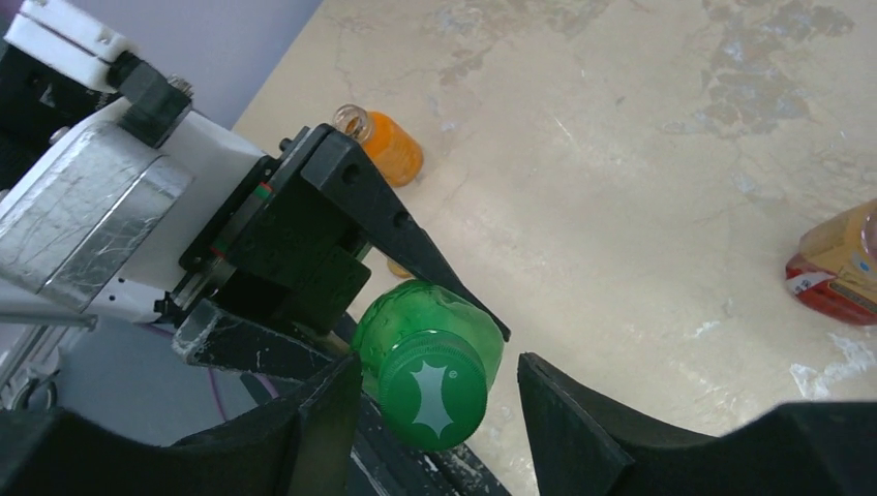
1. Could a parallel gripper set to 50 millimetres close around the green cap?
yes
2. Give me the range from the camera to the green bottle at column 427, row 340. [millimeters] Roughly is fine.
roughly 125 millimetres
